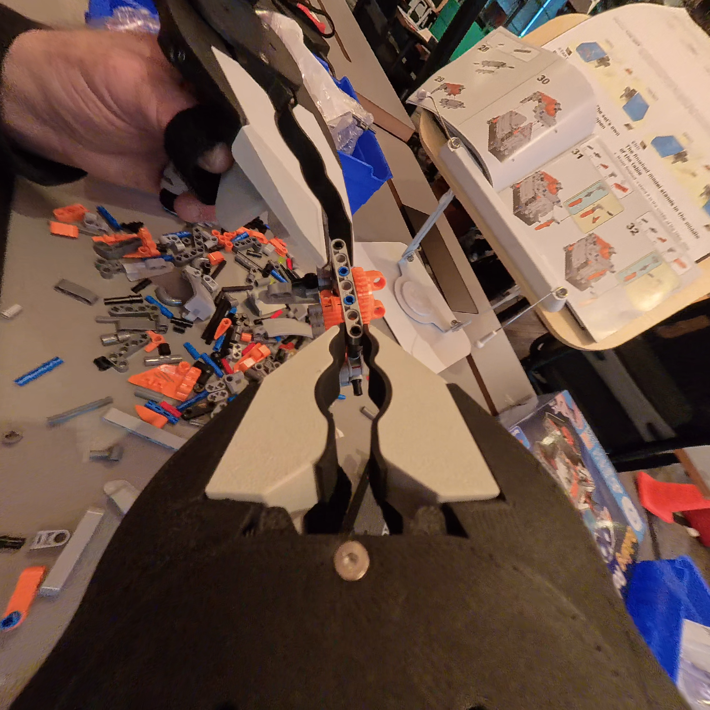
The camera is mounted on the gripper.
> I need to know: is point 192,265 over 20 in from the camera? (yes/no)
No
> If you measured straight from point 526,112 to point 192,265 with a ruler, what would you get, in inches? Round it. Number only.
14
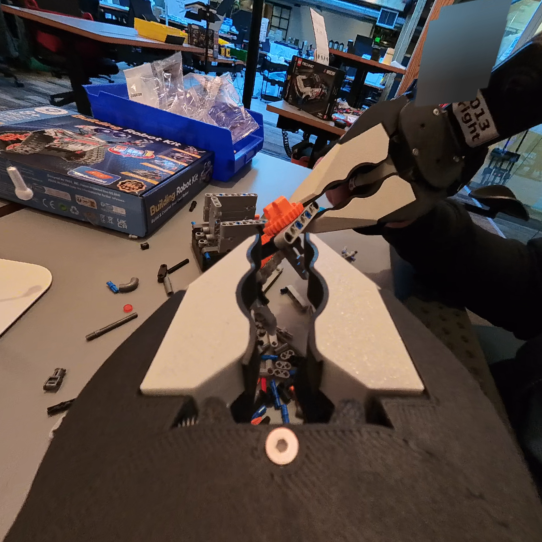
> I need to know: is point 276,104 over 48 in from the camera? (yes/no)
Yes
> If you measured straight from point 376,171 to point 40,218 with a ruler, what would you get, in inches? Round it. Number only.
16
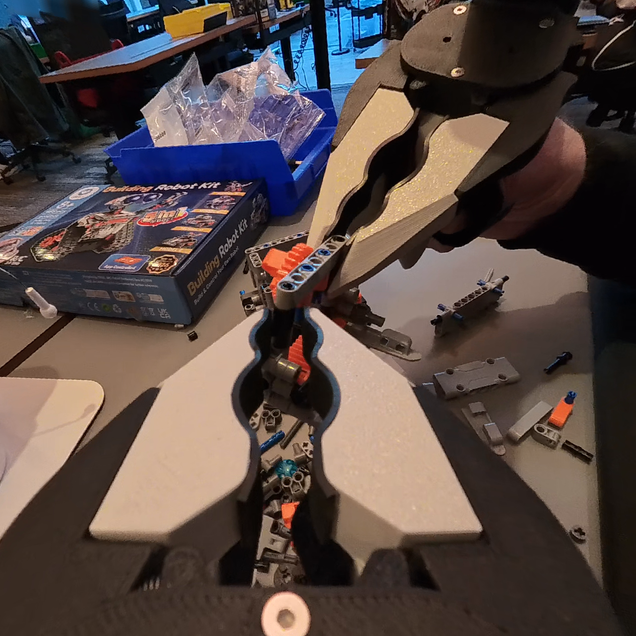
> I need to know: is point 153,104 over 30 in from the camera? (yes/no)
No
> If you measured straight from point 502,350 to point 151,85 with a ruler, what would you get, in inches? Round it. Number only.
98
